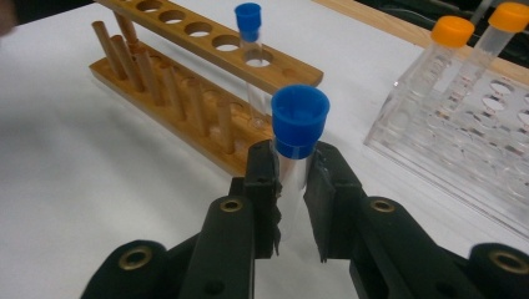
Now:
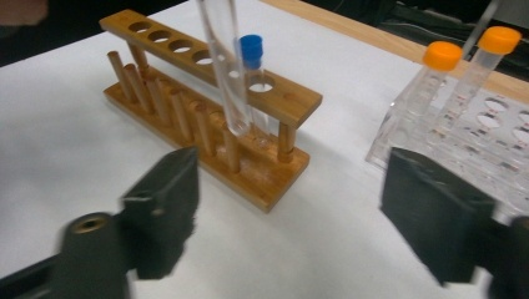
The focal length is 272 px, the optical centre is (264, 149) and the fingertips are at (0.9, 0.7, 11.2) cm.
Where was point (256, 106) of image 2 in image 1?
[252, 82]
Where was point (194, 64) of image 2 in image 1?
[186, 36]
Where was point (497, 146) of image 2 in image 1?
[501, 129]
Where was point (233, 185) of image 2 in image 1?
[228, 166]
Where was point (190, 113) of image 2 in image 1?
[182, 91]
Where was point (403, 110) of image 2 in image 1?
[406, 90]
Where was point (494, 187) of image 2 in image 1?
[494, 172]
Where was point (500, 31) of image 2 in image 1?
[514, 7]
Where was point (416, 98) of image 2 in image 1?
[421, 78]
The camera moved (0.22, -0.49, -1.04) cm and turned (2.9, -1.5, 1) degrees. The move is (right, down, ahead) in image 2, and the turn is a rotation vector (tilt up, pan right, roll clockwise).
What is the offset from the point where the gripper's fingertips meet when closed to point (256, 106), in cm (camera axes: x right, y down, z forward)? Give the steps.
In image 1: (252, 82)
Lens distortion: small
Corrected for the turn = (252, 82) rotated by (-2.9, 1.5, -1) degrees = (258, 97)
Disparity in y = 97 - 106 = -9 px, too small to triangulate
Estimated depth: about 20.2 cm
Right of the camera = (x - centre x) * depth / focal length = (256 - 264) * 20.2 / 272 = -0.6 cm
Down from the camera = (y - centre y) * depth / focal length = (106 - 149) * 20.2 / 272 = -3.2 cm
Offset = (right, down, depth) - fingertips = (-0.6, -3.2, 20.2) - (0.9, 0.7, 11.2) = (-1.5, -3.9, 9.0) cm
Would the fingertips close on that exact spot? no
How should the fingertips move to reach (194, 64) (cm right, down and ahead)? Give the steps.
In image 1: (186, 36)
Lens distortion: small
Corrected for the turn = (186, 36) rotated by (-2.9, 1.5, -1) degrees = (193, 54)
Disparity in y = 54 - 64 = -10 px
Pixels from centre = 54 - 149 = -95 px
Depth = (focal length * move down - pixels from centre * move ahead) / disparity = (272 * (-0.49) - (-95) * (-1.04)) / (-10) = (-133.28 - 98.8) / (-10) = -232.08 / (-10) = 23.2 cm
Right of the camera = (x - centre x) * depth / focal length = (194 - 264) * 23.2 / 272 = -6.0 cm
Down from the camera = (y - centre y) * depth / focal length = (64 - 149) * 23.2 / 272 = -7.2 cm
Offset = (right, down, depth) - fingertips = (-6.0, -7.2, 23.2) - (0.9, 0.7, 11.2) = (-6.9, -7.9, 12.0) cm
Would the fingertips close on that exact spot? no
